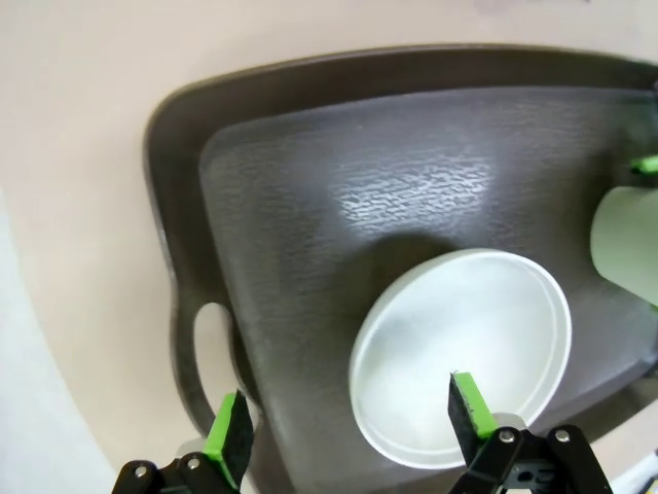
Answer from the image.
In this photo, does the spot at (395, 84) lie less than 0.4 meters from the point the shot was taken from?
yes
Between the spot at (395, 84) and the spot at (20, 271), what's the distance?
0.239 meters
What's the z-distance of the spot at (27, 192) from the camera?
0.162 meters
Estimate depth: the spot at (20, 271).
0.171 meters
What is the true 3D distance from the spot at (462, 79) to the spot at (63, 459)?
0.370 meters
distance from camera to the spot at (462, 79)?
0.182 meters
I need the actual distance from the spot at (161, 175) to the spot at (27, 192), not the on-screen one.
0.087 meters
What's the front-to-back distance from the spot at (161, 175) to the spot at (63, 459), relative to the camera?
0.026 meters
